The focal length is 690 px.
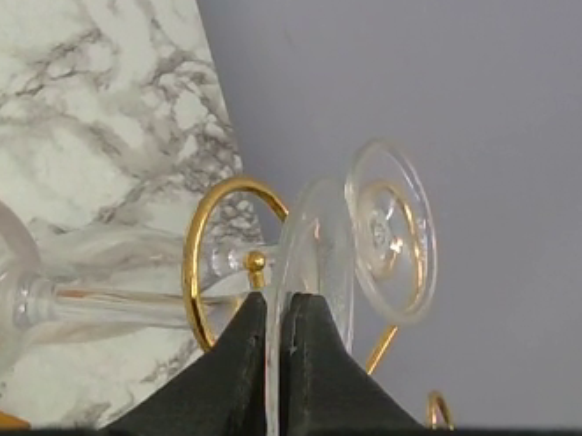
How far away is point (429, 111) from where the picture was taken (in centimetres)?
73.9

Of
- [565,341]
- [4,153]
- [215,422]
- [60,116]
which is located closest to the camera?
[215,422]

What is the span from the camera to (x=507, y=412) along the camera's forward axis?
2.562 feet

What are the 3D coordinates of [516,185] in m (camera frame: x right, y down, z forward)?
(0.235, -0.034, 0.713)

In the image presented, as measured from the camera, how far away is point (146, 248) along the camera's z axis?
61.8 cm

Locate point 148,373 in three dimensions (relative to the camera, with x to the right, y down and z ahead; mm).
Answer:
(-127, 139, 621)

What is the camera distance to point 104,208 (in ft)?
1.993

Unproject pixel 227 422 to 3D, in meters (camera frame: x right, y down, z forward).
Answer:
(-0.007, 0.024, 0.080)

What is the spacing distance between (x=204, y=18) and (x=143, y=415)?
798mm

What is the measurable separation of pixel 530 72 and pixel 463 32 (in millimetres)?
80

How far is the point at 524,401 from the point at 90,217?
513 mm

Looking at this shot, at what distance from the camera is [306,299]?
0.451ft

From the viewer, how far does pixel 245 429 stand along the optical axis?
77 millimetres

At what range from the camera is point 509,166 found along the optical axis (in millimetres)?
711

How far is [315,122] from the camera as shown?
0.809m

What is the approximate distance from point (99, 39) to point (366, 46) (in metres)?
0.285

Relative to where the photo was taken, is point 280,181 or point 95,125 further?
point 280,181

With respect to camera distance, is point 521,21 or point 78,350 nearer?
point 78,350

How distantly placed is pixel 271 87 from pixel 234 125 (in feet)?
0.221

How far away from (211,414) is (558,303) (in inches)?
27.78

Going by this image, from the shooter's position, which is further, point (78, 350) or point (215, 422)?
point (78, 350)

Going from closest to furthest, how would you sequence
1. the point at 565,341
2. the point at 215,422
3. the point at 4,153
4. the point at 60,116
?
the point at 215,422
the point at 4,153
the point at 60,116
the point at 565,341

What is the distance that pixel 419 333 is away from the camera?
0.811 metres
